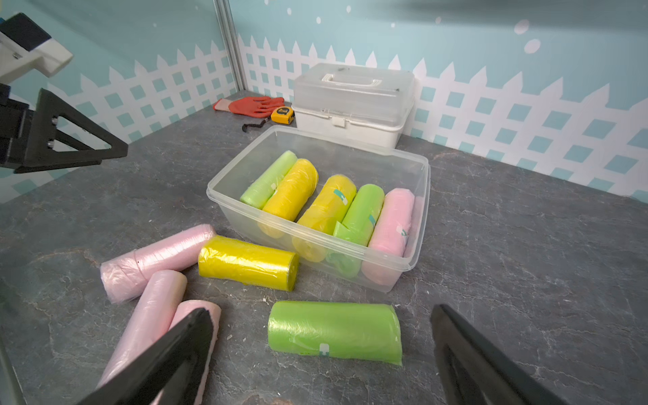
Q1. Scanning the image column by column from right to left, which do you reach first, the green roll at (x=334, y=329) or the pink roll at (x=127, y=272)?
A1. the green roll

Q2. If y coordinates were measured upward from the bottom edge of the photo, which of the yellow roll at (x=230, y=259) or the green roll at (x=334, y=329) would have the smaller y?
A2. the green roll

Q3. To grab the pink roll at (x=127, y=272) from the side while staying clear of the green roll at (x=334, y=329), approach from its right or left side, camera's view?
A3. left

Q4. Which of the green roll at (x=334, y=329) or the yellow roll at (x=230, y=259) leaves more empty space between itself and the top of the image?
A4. the green roll

